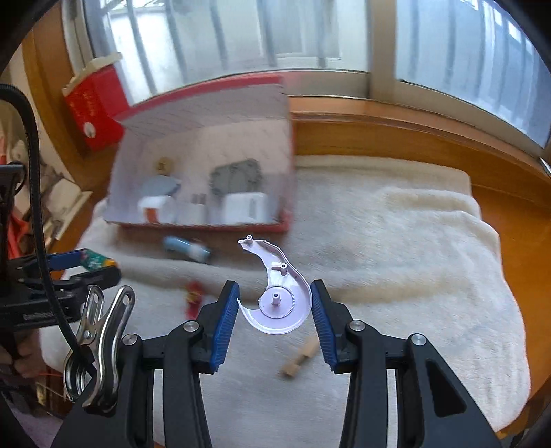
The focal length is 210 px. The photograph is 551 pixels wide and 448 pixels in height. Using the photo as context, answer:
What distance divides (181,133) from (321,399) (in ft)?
1.31

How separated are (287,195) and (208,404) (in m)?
0.22

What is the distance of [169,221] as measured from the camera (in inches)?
10.35

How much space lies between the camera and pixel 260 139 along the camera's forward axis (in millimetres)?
274

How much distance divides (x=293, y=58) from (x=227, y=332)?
1.776ft

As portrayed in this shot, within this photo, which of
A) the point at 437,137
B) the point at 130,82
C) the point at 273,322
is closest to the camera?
the point at 273,322

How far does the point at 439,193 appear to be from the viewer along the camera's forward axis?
0.24 m

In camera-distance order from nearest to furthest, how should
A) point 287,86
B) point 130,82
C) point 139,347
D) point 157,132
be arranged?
1. point 139,347
2. point 157,132
3. point 287,86
4. point 130,82

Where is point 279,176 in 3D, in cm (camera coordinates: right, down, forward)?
(0.4, -6.9, 26.1)

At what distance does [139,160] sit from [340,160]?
34.6cm

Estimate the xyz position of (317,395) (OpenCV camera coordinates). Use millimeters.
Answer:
(35, 138, 137)

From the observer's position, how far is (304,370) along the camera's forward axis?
0.504ft

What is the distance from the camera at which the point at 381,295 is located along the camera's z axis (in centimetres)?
18.0

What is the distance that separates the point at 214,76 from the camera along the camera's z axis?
1.393 ft

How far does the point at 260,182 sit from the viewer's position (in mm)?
264

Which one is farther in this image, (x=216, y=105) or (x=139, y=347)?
(x=216, y=105)

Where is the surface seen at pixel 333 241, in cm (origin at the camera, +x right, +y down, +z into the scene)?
(6.4, 1.2, 23.0)

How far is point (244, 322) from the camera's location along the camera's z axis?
7.38 inches

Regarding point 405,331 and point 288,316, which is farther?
point 405,331

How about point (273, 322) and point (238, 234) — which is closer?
point (273, 322)

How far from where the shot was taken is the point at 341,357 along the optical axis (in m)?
0.06

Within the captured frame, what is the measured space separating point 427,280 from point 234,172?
0.861 ft

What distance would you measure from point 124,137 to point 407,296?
1.509 feet
